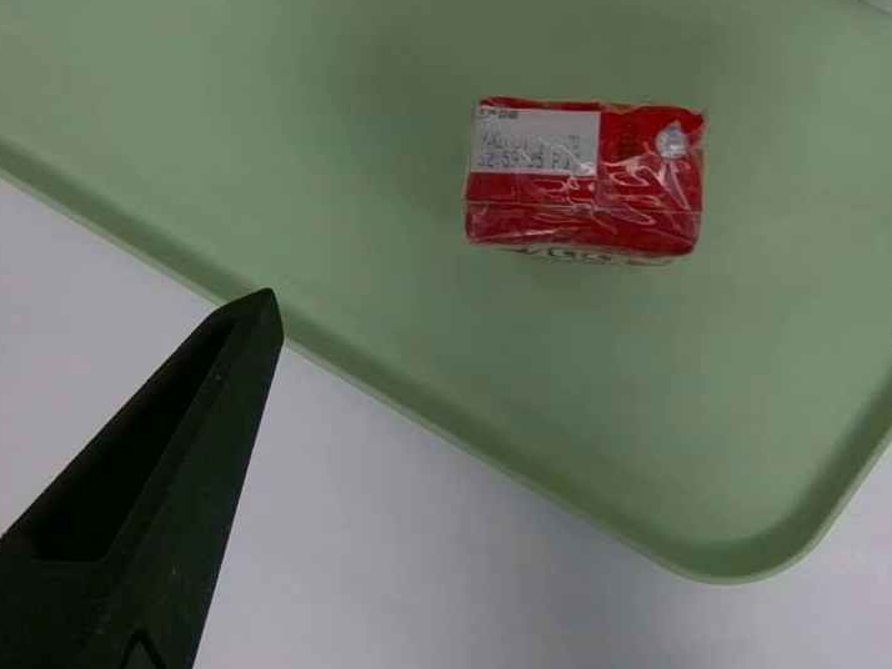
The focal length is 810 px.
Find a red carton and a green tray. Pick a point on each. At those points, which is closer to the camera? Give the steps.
Red carton: at (586, 165), depth ≈ 15.6 cm
Green tray: at (208, 61), depth ≈ 24.9 cm
Depths: 15.6 < 24.9
Closer to the camera: red carton
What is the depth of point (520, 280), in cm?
25.2
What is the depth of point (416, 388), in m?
0.261
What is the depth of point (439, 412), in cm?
26.1
